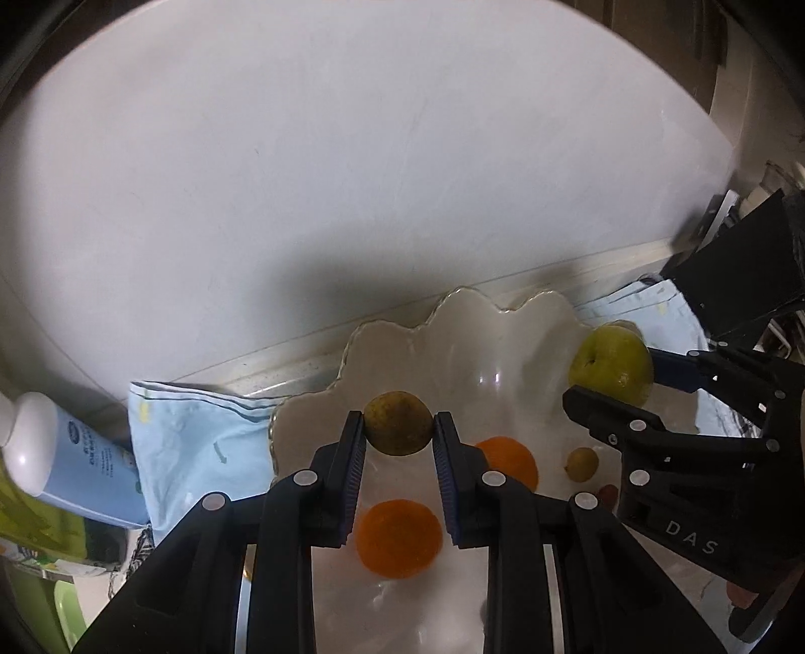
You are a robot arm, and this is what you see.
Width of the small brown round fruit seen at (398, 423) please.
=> I'd say 1.0 inches.
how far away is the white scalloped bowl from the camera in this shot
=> Approximately 7.5 inches.
